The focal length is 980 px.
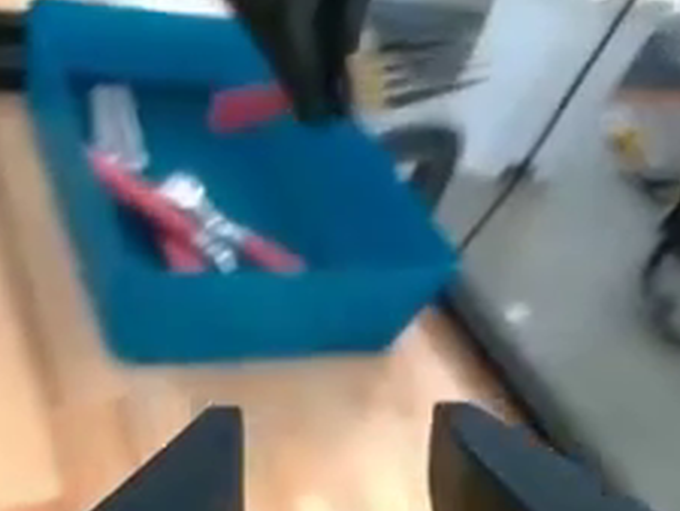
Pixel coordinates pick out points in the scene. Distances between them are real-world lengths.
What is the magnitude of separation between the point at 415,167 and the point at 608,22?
181.6 centimetres

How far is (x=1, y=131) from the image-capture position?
57.7 centimetres

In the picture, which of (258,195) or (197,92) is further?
(197,92)

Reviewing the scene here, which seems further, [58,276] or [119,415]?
[58,276]

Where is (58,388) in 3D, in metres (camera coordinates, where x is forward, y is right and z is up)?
(0.439, -0.130, -0.061)

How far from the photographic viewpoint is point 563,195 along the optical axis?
8.811 ft

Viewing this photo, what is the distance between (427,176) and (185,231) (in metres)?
0.219

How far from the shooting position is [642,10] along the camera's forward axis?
241.0cm

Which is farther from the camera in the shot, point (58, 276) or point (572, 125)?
point (572, 125)

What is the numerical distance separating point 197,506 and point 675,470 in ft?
6.514

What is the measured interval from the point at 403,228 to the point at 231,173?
13.5cm

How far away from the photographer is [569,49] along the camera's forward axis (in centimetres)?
241.8

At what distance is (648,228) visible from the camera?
270.4 cm

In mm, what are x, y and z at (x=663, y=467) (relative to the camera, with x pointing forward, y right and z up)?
(1909, 610, -404)

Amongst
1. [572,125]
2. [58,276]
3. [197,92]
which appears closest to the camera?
[58,276]

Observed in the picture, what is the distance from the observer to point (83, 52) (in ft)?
2.020

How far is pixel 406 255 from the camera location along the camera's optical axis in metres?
0.549

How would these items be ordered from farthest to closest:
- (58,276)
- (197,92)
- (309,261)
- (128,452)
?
(197,92) > (309,261) > (58,276) > (128,452)

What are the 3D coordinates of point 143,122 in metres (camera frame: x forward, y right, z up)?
(0.636, -0.130, 0.087)

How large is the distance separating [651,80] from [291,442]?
3.490 metres

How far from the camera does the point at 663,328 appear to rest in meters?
2.308

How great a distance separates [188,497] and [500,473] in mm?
28

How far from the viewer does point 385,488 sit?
1.528 ft
